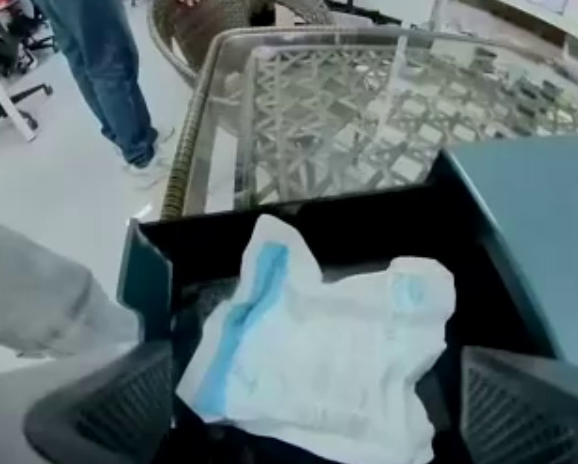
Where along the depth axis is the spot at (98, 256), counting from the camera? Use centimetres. Estimated at 96.7 centimetres.
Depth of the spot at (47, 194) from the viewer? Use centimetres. Roughly 111.7 centimetres from the viewpoint.
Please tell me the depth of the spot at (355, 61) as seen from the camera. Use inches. Somewhere near 12.6 inches.
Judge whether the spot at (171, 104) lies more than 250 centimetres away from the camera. nope
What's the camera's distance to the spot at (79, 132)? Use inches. Maybe 51.3 inches.
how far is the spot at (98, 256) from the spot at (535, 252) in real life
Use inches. Roughly 47.2 inches in a straight line.
